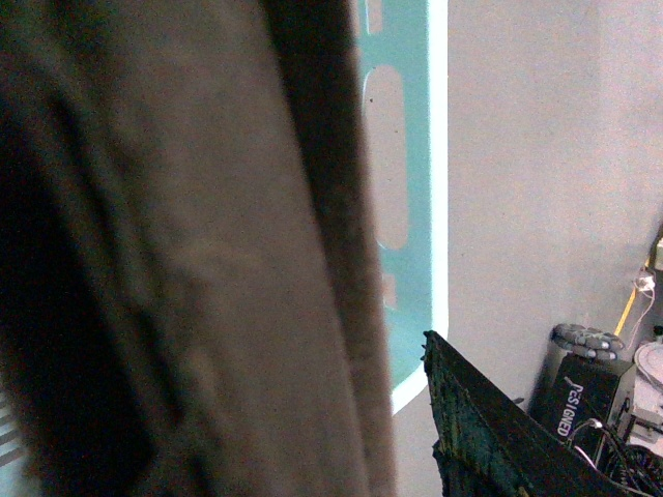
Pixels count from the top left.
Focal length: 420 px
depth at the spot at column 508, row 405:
0.074 m.
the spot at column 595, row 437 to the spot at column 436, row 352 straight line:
1.017 m.
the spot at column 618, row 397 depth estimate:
0.906 m.
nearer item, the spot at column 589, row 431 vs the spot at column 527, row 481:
The spot at column 527, row 481.
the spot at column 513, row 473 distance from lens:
0.062 m.
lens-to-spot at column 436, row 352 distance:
0.090 m.
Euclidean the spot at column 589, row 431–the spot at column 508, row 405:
1.020 m.
